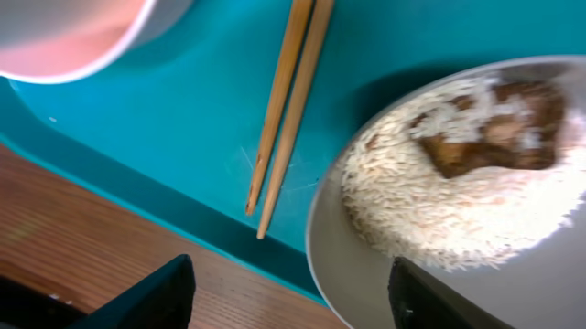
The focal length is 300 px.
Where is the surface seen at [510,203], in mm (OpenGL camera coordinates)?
(91, -17, -122)

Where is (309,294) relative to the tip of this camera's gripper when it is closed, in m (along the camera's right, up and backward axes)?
(0.010, -0.034, -0.060)

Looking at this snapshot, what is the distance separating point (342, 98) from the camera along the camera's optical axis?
12.8cm

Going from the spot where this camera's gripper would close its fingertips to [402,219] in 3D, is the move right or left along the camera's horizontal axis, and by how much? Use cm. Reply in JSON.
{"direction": "right", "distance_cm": 5.1}

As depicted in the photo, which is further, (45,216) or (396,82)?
(45,216)

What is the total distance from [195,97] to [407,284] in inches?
4.55

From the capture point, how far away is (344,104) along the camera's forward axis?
5.06 inches

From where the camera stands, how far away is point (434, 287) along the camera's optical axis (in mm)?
71

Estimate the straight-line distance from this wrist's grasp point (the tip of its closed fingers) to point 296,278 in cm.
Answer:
6.8

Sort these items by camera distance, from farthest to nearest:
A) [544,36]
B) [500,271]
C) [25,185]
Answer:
1. [25,185]
2. [500,271]
3. [544,36]

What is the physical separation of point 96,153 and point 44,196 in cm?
6.3

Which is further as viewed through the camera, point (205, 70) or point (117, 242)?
point (117, 242)

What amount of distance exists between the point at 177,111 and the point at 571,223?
179mm

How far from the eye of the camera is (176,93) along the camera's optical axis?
14.0 centimetres

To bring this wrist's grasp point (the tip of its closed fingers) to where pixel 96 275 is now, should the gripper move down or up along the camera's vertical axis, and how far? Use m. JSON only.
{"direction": "down", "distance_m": 0.044}

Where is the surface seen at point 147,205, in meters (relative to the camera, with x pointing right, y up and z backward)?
(-0.074, -0.022, -0.155)

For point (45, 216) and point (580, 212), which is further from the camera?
point (45, 216)

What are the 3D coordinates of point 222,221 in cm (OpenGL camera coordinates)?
(-3.7, -3.2, -16.2)

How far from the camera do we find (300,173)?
146 millimetres

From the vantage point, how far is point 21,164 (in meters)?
0.18

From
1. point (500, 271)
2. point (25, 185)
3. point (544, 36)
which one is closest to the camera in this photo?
point (544, 36)

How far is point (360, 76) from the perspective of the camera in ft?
0.40

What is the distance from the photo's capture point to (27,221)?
19.8 cm

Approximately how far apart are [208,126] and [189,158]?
21 millimetres

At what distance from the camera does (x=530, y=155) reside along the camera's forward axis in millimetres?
94

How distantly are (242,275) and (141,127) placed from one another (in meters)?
0.10

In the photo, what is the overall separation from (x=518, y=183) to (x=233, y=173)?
0.409 feet
